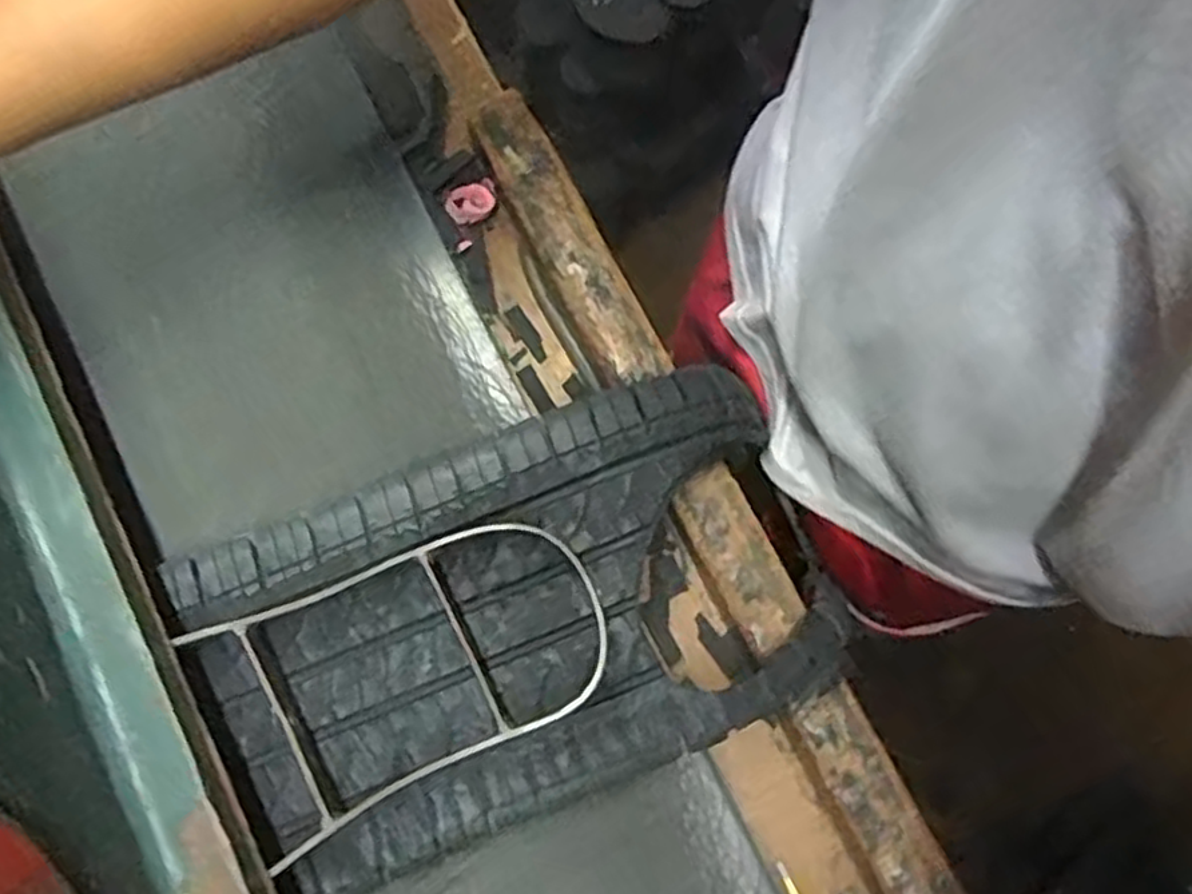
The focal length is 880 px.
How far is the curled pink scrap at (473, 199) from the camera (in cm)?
52.8
